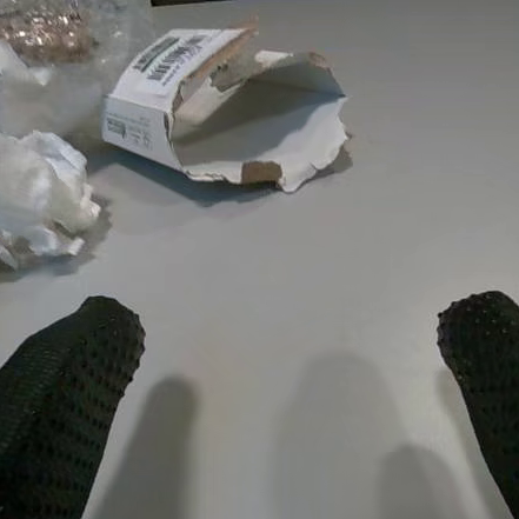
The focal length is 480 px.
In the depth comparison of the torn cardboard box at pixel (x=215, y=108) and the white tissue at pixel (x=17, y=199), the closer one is the white tissue.
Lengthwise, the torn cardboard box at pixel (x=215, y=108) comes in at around 0.105 m.
